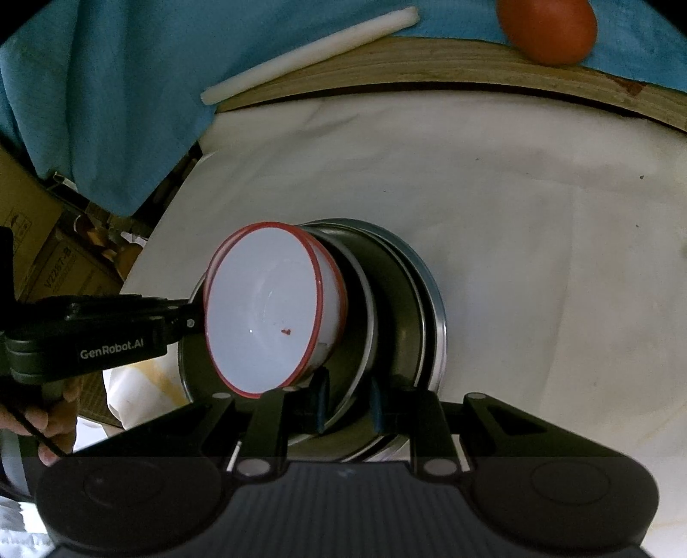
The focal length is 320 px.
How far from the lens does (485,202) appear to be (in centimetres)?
20.5

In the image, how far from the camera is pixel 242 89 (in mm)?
264

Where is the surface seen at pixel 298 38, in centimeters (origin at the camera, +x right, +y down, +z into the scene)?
(-5.1, -25.3, 23.9)

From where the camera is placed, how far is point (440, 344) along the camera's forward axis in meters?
0.142

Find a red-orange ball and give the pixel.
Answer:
(547, 28)

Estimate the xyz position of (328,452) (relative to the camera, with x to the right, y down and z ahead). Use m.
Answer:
(-0.010, 0.075, 0.138)

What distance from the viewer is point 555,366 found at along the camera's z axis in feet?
0.496

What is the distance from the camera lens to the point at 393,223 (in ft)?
0.749

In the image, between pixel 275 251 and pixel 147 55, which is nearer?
pixel 275 251

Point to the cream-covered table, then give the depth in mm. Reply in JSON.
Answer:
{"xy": [536, 240], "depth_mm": 181}

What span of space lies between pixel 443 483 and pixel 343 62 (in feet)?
0.972

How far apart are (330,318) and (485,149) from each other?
0.191 m

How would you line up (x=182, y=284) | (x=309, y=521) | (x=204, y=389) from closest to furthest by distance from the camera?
(x=309, y=521), (x=204, y=389), (x=182, y=284)

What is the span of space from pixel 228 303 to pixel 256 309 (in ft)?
0.055

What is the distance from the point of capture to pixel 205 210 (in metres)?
0.320

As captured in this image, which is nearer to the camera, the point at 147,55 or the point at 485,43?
the point at 485,43

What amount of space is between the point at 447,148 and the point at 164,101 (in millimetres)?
295

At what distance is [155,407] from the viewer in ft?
0.792

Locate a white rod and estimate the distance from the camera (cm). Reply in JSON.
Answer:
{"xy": [308, 51], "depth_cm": 22.5}

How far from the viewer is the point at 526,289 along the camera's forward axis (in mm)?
175
